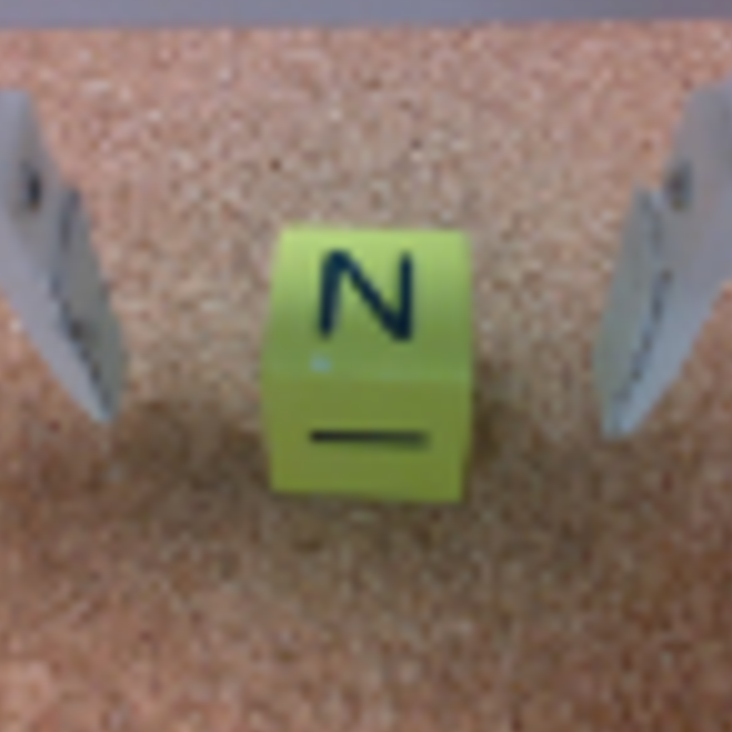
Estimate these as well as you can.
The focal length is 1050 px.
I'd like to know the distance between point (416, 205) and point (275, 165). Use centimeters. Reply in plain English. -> roughly 3.7cm
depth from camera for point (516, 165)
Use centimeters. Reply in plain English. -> Its depth is about 25.5cm.
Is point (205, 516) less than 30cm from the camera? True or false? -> true
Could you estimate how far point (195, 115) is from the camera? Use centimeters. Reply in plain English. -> I'd say 27.0cm.
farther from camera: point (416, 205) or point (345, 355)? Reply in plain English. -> Point (416, 205) is further away.
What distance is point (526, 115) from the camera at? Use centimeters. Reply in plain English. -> 26.8cm.
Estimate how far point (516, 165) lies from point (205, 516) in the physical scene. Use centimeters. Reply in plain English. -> It's about 11.8cm.
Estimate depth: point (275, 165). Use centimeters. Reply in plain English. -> It's roughly 25.7cm from the lens.
